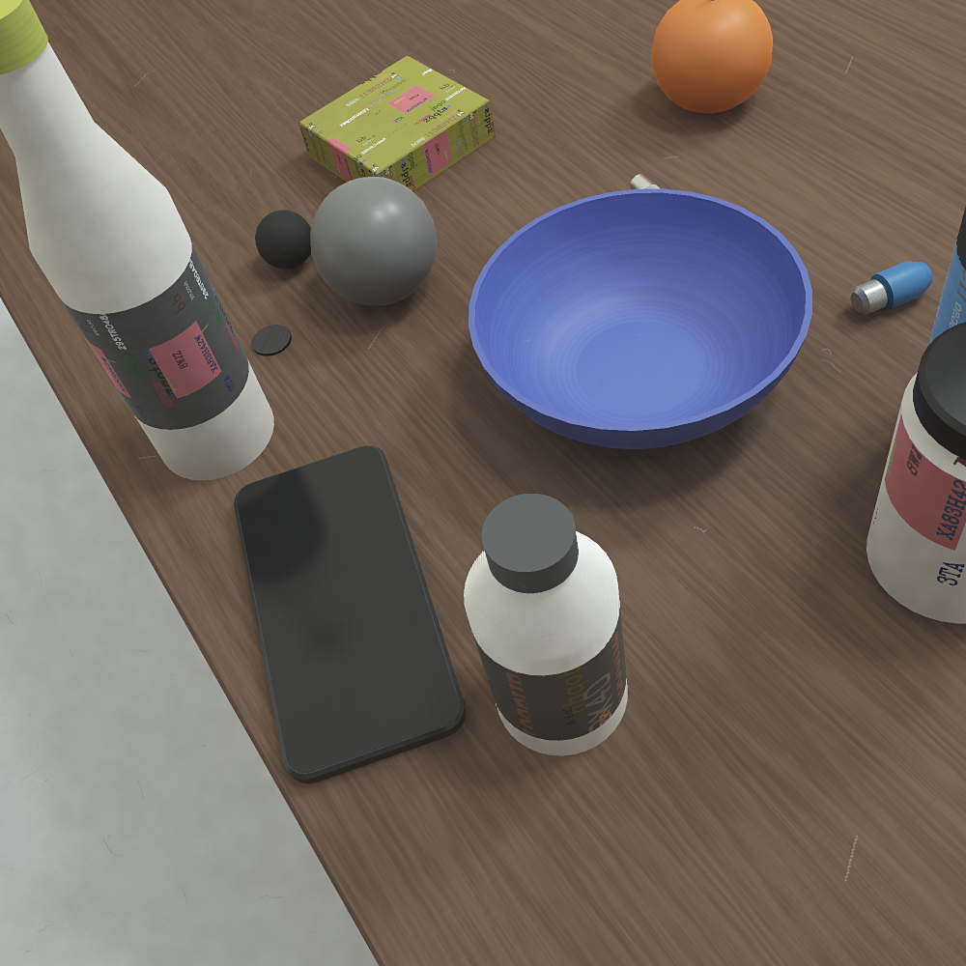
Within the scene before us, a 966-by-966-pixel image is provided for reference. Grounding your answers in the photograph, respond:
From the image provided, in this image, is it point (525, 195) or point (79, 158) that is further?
point (525, 195)

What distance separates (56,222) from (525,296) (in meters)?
0.225

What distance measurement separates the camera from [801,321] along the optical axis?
0.471 meters

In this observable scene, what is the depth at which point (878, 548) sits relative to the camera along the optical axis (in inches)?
16.58

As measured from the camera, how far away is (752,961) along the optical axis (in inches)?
14.21

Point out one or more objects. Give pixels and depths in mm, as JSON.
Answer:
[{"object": "bottle", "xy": [126, 267], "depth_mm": 420}, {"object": "ball", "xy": [373, 241], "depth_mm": 531}]

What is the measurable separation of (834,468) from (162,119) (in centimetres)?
51.2

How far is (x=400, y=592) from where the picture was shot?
460 millimetres

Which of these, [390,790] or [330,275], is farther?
[330,275]

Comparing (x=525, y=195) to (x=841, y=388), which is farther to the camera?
(x=525, y=195)

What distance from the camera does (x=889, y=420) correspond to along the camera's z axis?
48.6cm

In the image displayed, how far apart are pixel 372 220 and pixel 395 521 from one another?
0.156m

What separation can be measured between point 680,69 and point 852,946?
18.15 inches

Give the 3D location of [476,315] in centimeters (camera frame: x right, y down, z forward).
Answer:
(-0.3, -7.9, 49.9)

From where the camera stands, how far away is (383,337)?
56.7 cm

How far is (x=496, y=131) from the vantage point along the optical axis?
0.661m

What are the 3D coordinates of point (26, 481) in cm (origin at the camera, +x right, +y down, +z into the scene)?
(-60.5, -0.2, 140.9)

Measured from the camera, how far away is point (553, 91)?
2.223 feet
